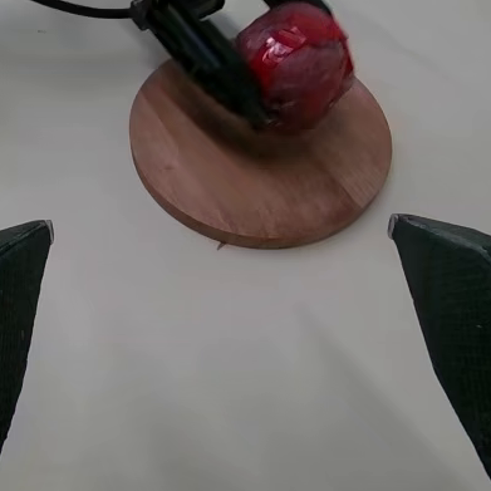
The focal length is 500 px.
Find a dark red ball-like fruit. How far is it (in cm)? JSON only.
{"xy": [294, 45], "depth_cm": 22.7}
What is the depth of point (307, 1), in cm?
25.4
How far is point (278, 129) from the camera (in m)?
0.250
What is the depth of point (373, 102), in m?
0.283
